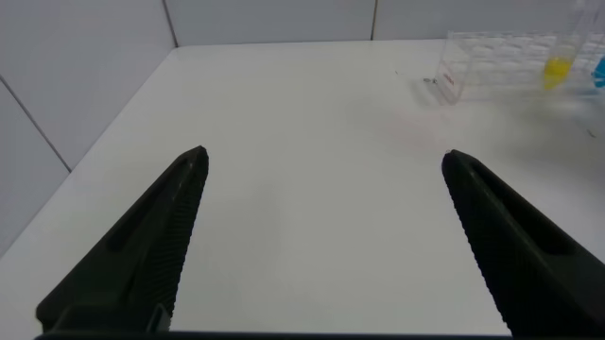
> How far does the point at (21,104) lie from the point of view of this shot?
10.8 inches
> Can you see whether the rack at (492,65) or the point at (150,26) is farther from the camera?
the point at (150,26)
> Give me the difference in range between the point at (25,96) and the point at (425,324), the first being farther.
2.7 inches
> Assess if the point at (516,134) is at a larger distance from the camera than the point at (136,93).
no
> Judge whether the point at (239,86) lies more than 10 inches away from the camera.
yes
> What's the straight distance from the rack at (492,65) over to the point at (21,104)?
21.8 inches
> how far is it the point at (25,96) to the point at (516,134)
20.7 inches
